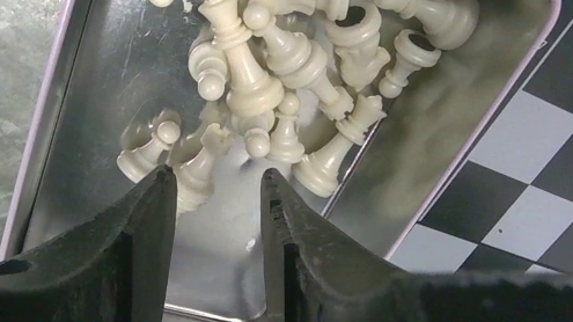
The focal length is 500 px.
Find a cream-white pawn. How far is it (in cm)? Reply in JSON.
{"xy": [315, 170], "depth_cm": 18.3}
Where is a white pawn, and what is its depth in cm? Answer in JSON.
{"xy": [448, 16], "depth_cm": 15.7}
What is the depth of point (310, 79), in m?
0.162
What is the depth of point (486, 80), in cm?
14.5
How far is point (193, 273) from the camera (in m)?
0.223
